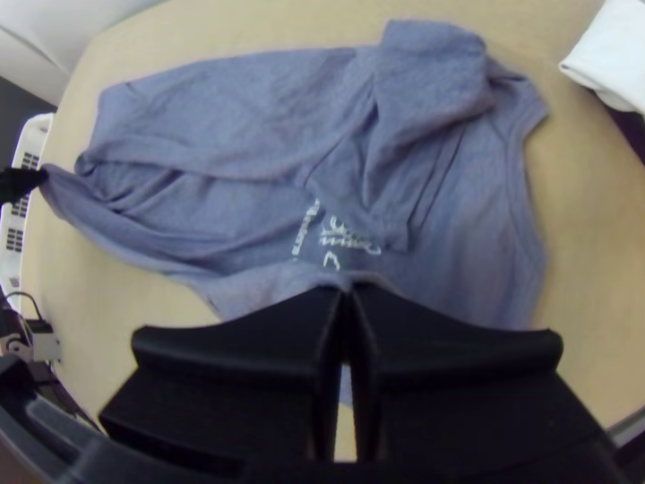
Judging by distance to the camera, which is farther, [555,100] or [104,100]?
[104,100]

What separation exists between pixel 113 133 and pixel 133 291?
0.727 ft

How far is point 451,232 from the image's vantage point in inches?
8.04

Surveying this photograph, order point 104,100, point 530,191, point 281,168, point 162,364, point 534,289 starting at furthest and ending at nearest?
point 104,100 > point 281,168 > point 530,191 > point 534,289 > point 162,364

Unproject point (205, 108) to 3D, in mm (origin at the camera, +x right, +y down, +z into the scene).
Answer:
(-130, -141, 295)

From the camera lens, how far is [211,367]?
41 mm

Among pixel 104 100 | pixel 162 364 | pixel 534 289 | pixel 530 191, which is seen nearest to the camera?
pixel 162 364

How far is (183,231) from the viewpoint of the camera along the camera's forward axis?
0.900 ft

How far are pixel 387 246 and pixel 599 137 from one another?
0.716ft

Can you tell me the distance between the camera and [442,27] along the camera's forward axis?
16.8cm

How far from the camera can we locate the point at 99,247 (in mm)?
342

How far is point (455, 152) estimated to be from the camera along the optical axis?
0.683 feet

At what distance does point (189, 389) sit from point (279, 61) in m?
0.308

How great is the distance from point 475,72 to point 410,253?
0.137 meters

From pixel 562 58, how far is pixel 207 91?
378 mm

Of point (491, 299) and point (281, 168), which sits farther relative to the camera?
point (281, 168)

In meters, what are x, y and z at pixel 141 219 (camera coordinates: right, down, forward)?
(-0.194, -0.019, 0.290)

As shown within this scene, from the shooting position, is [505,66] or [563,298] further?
[505,66]

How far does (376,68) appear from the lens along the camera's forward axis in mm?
195

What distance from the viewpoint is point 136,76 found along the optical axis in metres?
0.369

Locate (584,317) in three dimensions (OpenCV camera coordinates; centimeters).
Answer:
(20.3, 6.9, 17.3)

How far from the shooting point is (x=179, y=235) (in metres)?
0.272

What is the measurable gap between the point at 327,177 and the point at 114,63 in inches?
20.60
